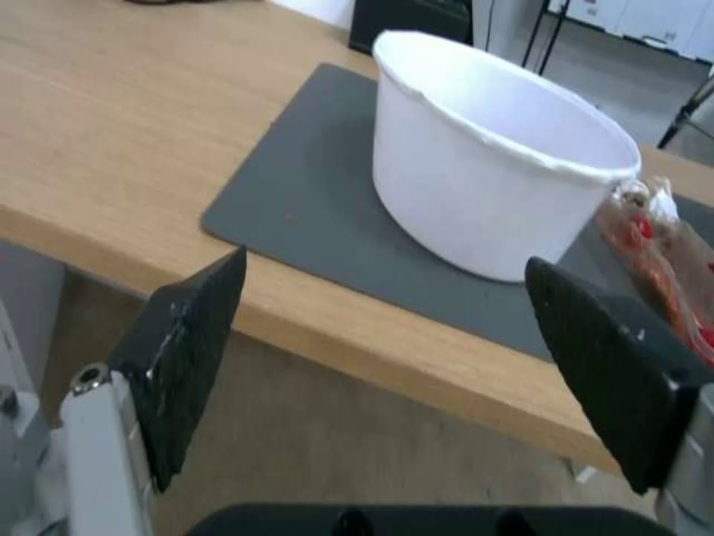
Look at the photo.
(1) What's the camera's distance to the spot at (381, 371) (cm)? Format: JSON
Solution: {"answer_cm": 23.1}
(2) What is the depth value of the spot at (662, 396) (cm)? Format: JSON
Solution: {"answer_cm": 7.1}
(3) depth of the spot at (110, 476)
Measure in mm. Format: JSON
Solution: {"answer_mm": 61}
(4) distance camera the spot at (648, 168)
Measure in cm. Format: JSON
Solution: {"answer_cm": 59.1}
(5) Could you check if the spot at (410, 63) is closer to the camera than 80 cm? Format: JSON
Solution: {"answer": true}
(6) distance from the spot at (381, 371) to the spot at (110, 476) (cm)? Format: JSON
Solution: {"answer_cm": 18.1}
